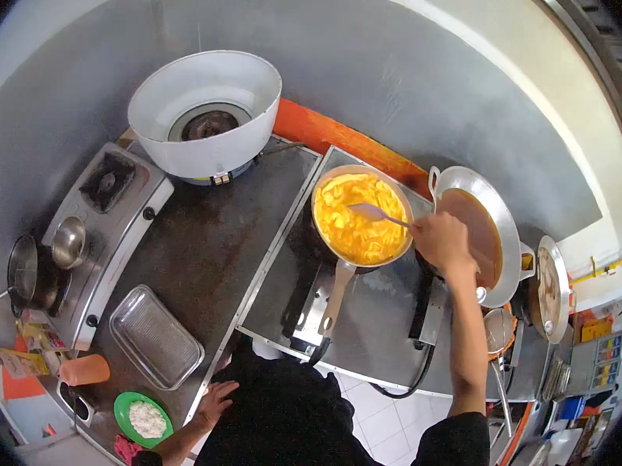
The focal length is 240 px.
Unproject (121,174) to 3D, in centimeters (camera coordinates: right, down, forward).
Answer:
(-64.9, -19.7, 61.0)

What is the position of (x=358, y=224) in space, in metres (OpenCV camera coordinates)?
(0.129, -0.024, 0.650)

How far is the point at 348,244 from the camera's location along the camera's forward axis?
63.2 cm

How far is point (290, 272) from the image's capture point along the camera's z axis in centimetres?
74.8

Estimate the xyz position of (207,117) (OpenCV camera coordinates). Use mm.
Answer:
(-370, -416, 730)

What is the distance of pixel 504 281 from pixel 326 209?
2.355 ft

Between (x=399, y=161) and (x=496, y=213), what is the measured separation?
1.618 feet

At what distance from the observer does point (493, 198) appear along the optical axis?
763mm

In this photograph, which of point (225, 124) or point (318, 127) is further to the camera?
point (318, 127)

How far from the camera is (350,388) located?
4.351ft

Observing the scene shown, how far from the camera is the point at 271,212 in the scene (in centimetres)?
80.3

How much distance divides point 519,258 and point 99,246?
1.481 metres

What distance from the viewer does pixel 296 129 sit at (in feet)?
3.515

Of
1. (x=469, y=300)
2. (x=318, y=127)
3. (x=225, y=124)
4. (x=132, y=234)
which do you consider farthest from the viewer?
(x=318, y=127)

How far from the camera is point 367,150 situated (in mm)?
1027

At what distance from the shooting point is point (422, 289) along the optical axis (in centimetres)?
80.1

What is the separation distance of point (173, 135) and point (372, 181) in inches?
28.02

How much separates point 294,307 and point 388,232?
14.33 inches

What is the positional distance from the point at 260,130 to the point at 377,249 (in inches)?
18.15

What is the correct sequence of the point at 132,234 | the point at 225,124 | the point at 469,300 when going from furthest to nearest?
the point at 225,124 > the point at 132,234 > the point at 469,300

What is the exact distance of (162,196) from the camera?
0.675m
